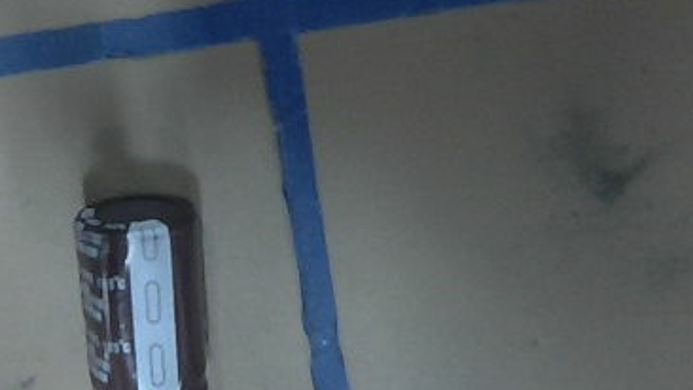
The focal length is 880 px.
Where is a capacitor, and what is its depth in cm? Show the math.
Position in the image: (139, 243)
Endpoints: (85, 317), (203, 305)
Apparent size = sqrt((203 - 85)**2 + (317 - 305)**2) = 119 px
Actual size ~ 2.9 cm
Depth = focal length * actual size / apparent size = 880 * 2.9 / 119 = 21.4 cm
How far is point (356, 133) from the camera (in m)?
0.225
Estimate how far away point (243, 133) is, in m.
0.226
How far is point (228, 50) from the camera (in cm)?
22.0
